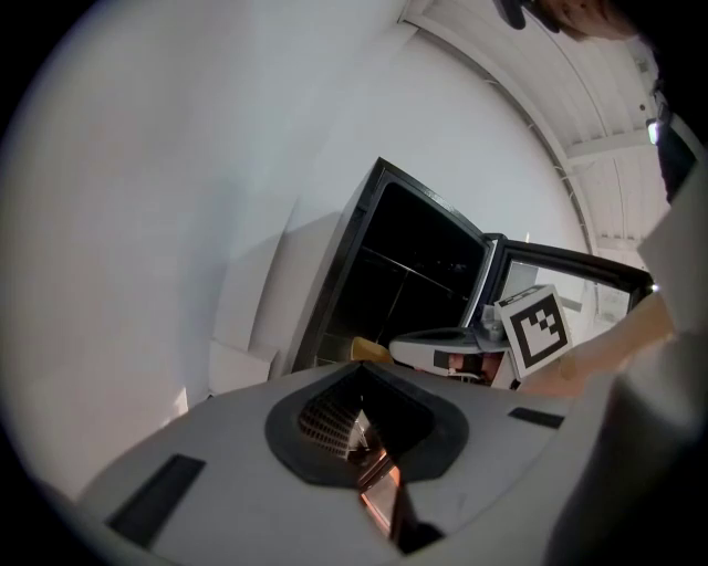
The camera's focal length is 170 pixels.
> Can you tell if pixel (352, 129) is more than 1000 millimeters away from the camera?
No
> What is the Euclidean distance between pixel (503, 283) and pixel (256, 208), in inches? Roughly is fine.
Roughly 30 inches.
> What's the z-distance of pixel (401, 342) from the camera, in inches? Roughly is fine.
8 inches.
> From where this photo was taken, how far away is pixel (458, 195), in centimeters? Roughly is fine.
Somewhere near 71 centimeters.
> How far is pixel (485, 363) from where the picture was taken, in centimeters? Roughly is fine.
Pixel (485, 363) sits about 14 centimeters away.
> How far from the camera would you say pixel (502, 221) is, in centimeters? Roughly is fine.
About 81 centimeters.
